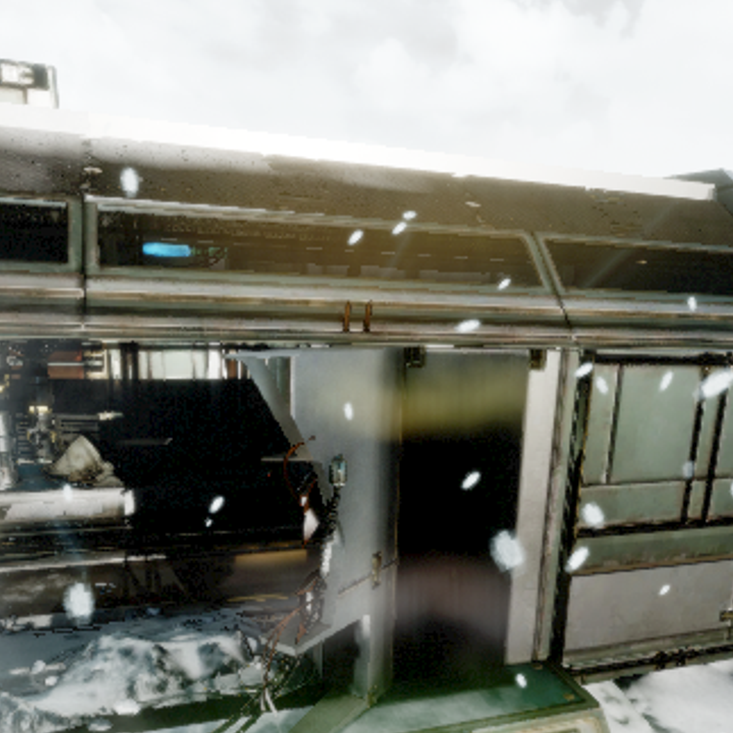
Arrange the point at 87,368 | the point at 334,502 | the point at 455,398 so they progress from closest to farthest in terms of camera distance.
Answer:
1. the point at 334,502
2. the point at 455,398
3. the point at 87,368

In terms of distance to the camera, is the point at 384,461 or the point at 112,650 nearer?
the point at 384,461

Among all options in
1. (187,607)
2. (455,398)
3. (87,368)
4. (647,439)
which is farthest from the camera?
(87,368)

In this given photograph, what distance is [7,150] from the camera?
671cm

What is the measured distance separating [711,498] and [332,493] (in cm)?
358

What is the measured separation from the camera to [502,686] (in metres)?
5.50

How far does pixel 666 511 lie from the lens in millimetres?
5934

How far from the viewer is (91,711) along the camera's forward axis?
505cm

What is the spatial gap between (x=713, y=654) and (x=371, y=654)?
138 inches

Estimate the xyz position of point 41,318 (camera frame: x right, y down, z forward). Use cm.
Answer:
(-201, -25, 481)

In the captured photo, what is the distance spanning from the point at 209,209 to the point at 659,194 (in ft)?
19.4

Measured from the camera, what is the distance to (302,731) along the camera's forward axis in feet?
15.6

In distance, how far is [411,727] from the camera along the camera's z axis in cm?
493

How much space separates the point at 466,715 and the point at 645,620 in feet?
6.58

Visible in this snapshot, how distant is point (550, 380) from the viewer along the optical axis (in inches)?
222

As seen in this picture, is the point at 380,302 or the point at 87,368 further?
the point at 87,368

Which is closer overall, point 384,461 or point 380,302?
point 384,461

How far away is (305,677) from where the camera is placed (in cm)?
558

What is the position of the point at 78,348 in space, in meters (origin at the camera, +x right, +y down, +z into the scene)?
(-4.70, -0.18, 12.54)

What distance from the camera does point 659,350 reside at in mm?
5779

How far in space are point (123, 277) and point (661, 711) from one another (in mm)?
5393

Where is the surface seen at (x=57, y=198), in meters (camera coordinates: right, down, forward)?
(-2.13, -1.11, 5.50)

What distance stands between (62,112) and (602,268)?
769 cm
